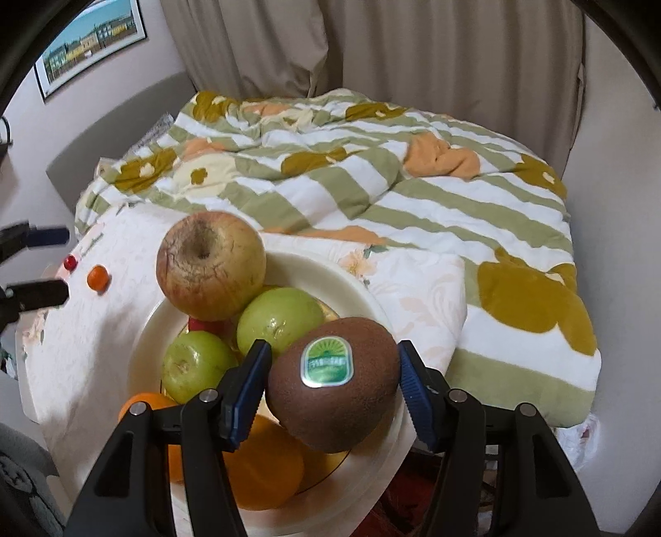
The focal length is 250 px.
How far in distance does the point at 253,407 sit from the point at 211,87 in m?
1.824

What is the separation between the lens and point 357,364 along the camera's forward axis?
87 millimetres

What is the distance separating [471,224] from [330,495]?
51.5 centimetres

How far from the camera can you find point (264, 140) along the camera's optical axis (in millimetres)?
770

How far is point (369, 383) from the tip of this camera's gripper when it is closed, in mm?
46

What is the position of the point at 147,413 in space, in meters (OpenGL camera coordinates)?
(-0.059, -0.042, -0.057)

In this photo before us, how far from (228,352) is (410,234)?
37.3cm

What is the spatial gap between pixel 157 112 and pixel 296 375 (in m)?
1.752

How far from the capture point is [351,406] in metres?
0.080

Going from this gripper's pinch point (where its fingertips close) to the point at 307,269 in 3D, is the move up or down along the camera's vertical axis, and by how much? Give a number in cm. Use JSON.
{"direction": "up", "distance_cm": 4.6}

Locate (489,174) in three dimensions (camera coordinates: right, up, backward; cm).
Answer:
(42.8, 29.0, -54.3)

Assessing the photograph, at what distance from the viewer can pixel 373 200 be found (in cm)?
54.2

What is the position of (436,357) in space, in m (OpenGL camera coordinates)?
(0.068, -0.049, -0.150)

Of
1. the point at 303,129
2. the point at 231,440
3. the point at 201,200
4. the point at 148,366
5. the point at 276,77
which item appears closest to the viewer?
the point at 231,440

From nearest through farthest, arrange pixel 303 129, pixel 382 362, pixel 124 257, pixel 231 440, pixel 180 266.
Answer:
pixel 231 440 → pixel 382 362 → pixel 180 266 → pixel 124 257 → pixel 303 129

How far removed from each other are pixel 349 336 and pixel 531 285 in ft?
1.064

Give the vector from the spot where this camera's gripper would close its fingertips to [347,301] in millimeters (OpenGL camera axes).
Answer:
(9, 24, -38)

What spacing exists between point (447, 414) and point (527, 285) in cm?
31.8

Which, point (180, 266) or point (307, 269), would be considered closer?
point (180, 266)

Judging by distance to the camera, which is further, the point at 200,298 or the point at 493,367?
the point at 493,367

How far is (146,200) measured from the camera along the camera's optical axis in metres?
0.713

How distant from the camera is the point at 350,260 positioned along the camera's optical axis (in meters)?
0.226

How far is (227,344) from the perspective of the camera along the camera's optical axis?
149 millimetres

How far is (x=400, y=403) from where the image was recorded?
4.54 inches

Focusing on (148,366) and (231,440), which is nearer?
(231,440)

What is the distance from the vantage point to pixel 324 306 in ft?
0.601

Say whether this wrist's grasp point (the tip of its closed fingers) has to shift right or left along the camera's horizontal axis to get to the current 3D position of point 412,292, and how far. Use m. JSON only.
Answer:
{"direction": "right", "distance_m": 0.060}
